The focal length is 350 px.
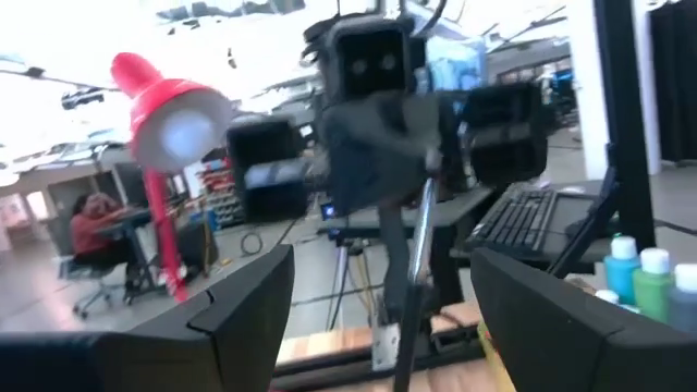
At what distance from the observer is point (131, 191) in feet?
12.197

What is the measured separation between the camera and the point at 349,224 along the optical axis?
107.7 cm

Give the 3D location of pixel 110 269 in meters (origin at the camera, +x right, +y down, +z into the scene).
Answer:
(-2.532, 0.737, 3.670)

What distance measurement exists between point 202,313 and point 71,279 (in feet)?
15.022

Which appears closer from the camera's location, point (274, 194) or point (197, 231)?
point (274, 194)

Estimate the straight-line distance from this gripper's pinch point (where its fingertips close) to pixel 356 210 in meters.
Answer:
0.090

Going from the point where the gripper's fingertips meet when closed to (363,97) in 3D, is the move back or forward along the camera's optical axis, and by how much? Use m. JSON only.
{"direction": "forward", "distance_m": 0.109}

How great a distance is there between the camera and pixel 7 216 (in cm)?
469.0

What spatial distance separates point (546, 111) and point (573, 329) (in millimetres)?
180

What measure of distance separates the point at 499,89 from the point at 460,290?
0.775 metres

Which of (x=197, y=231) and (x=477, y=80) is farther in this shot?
(x=197, y=231)

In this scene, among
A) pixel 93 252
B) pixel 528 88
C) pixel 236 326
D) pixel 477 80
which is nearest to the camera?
pixel 236 326

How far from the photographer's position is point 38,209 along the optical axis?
4.753m

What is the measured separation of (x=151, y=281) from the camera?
12.437ft

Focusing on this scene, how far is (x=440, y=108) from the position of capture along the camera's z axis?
193mm

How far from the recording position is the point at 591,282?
27.54 inches

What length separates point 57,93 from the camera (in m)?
4.448

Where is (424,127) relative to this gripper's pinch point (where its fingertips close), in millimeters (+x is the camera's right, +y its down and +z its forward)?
(27, -56, 72)

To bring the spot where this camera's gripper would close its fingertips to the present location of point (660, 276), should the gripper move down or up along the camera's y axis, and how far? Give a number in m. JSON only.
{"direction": "down", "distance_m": 0.075}

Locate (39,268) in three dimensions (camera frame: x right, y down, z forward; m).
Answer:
(-4.347, 0.964, 4.864)

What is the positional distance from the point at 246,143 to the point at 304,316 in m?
2.621

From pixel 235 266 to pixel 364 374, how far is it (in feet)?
12.787

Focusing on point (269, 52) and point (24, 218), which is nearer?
point (269, 52)

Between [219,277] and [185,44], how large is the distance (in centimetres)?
276.1

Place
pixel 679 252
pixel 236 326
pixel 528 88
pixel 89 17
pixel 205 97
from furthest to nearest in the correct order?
1. pixel 89 17
2. pixel 679 252
3. pixel 205 97
4. pixel 528 88
5. pixel 236 326

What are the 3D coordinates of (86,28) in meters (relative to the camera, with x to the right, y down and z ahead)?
(-3.040, -1.956, 4.002)

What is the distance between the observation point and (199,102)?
1.286 feet
